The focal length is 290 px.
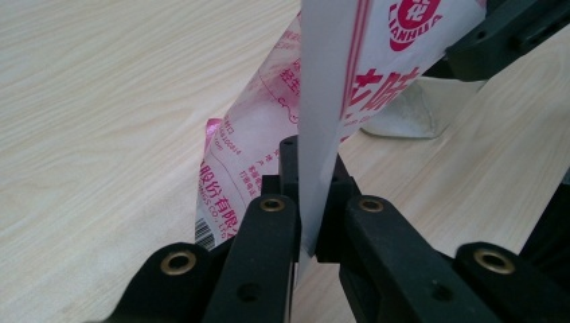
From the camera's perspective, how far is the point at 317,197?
78 millimetres

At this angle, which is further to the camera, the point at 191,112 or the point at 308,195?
the point at 191,112

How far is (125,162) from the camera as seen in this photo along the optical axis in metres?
0.206

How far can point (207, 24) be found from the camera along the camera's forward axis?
0.969 ft

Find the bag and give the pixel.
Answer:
(323,101)

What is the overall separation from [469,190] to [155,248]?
0.221 m

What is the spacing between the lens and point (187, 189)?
199 millimetres

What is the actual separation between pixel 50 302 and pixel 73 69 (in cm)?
19.0

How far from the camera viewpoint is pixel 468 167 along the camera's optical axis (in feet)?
0.739

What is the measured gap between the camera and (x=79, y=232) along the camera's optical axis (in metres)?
0.179

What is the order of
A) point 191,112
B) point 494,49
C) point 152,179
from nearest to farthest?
point 494,49 → point 152,179 → point 191,112

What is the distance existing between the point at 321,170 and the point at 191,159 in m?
0.158

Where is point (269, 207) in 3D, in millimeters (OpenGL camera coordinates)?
(-4, -12, -77)

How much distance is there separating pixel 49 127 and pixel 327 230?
0.774ft

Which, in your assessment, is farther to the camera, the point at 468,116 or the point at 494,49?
the point at 468,116

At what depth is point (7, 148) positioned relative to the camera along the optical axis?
0.673 feet

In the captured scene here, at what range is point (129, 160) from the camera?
0.679 ft

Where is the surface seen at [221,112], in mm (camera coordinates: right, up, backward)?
(-52, 40, -236)
